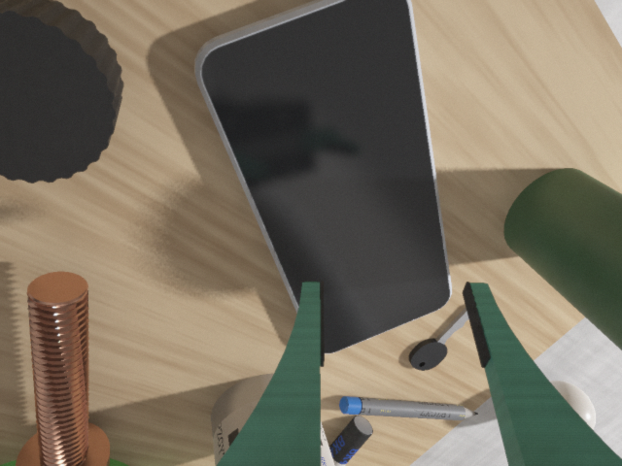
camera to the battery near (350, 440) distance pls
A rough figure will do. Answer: I'd estimate 11 inches.
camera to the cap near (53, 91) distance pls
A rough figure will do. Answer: I'd estimate 5 inches.
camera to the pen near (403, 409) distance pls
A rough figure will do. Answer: I'd estimate 11 inches.
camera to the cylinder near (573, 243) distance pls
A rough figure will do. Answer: I'd estimate 8 inches.
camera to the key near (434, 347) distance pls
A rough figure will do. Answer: I'd estimate 10 inches.
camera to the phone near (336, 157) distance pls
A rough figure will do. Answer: I'd estimate 7 inches.
